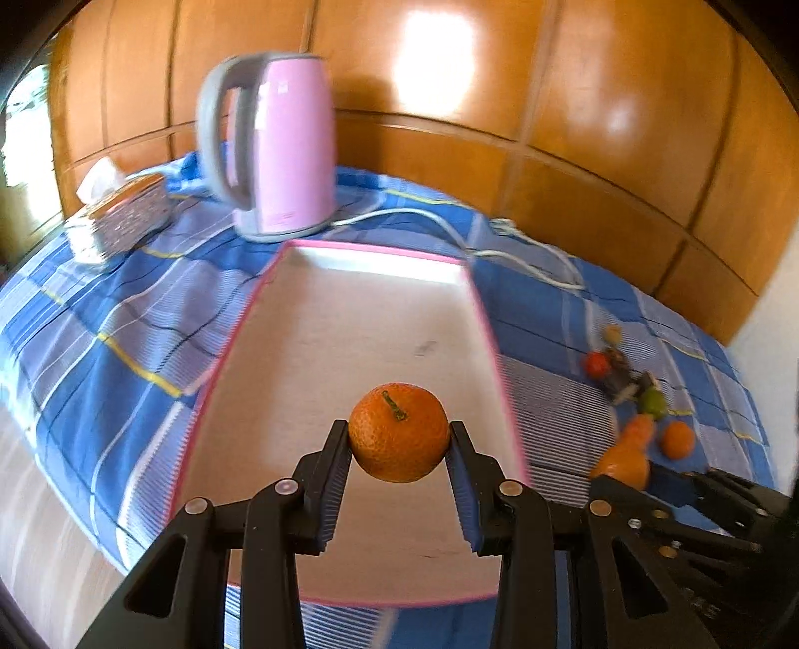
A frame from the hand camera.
closer to camera: the mandarin or the pink-rimmed white tray?
Answer:
Going with the mandarin.
From this vantage point, how far off is the pink kettle, in inches?
Answer:
The camera is 10.4 inches from the pink kettle.
2 inches wide hole, the mandarin pass or not
Write 1 for yes and 0 for no.
Answer:
1
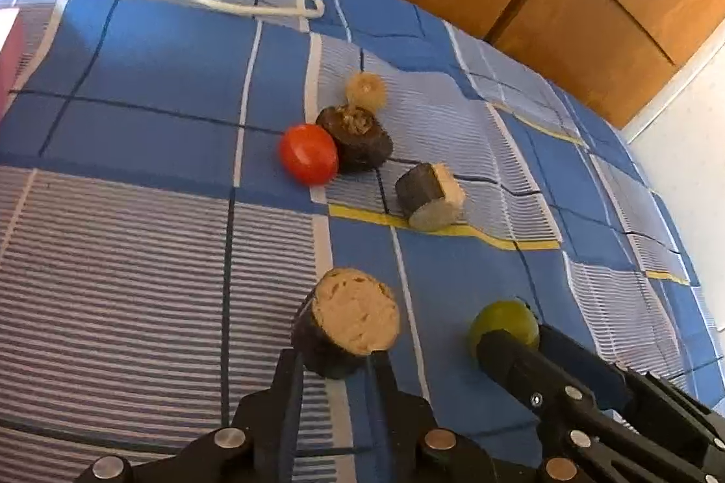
closer to camera: the small tan ball or the red tomato?
Answer:
Going with the red tomato.
From this vantage point, how far off is the dark wrinkled fruit, in inches?
Answer:
The camera is 7.7 inches from the dark wrinkled fruit.
0.5 inches wide hole, the red tomato pass or not
Write 1 for yes and 0 for no.
Answer:
0
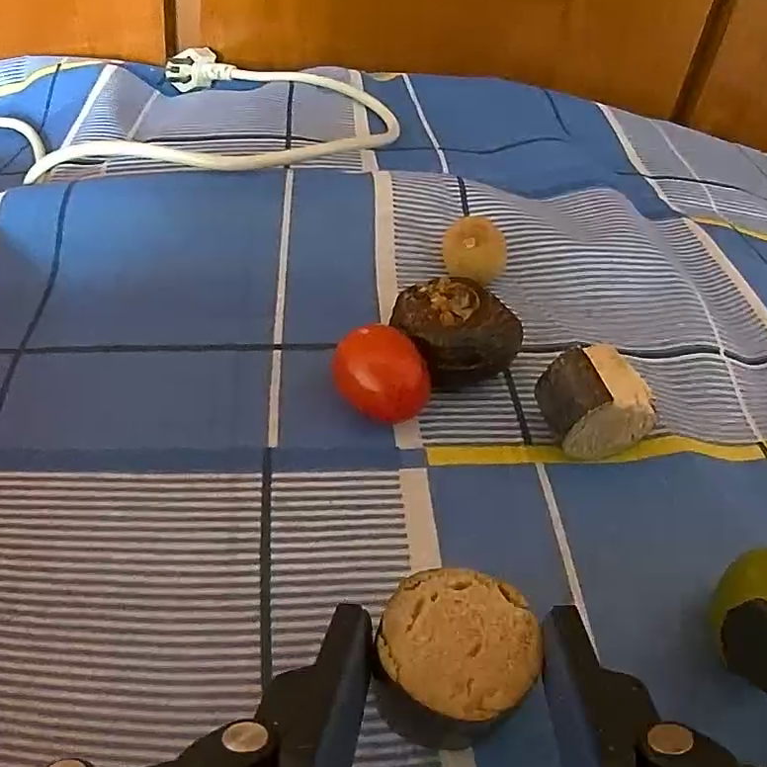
closer to camera: the red tomato or the small tan ball?
Answer:
Going with the red tomato.
From this vantage point, how far off is the cut fruit at x=460, y=655, in inches?
Answer:
The camera is 4.4 inches from the cut fruit at x=460, y=655.
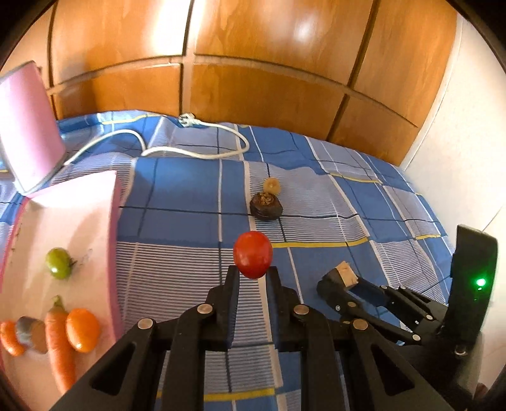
closer to camera: the red tomato or the bedspread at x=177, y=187?
Answer:
Going with the red tomato.
